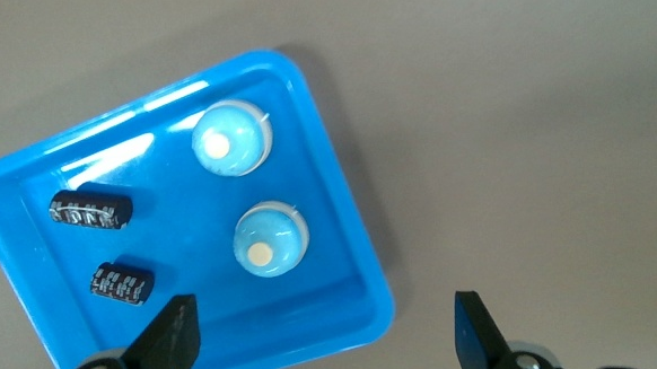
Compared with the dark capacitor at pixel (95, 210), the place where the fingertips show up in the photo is lower.
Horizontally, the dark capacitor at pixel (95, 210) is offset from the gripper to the left.
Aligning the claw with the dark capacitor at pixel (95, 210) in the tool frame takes 21.1 cm to the left and 2.4 cm down.
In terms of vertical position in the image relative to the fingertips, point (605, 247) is further up.
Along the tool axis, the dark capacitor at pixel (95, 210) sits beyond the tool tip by 21.1 cm.
